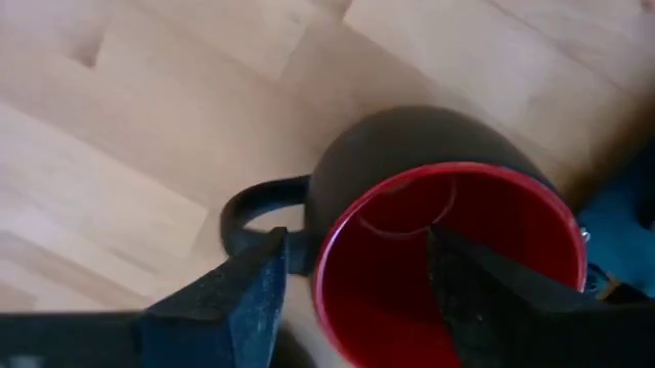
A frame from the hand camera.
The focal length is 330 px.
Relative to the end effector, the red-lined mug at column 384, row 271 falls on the right.
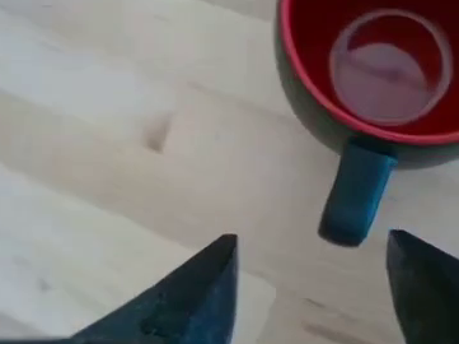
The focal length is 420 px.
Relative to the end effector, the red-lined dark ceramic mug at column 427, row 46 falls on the right.
